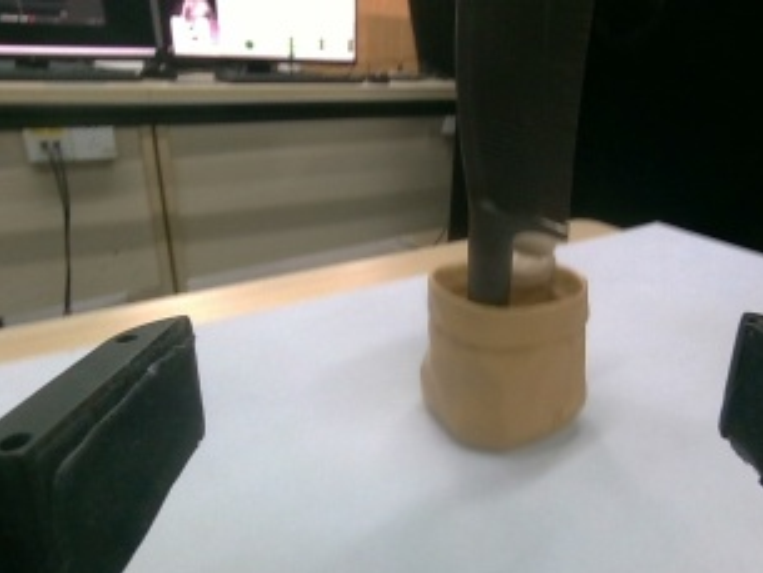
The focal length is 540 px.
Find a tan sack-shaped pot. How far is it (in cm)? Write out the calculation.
Location: (504, 371)
Opposite edges: (426, 356), (584, 360)
Size in the image = √((584 - 426)² + (360 - 356)²) = 158 px
Actual size ≈ 7.6 cm
Depth = focal length · actual size / size in the image = 540 · 7.6 / 158 = 26.0 cm
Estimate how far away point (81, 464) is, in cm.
6.1
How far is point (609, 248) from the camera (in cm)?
55.2
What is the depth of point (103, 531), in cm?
6.4
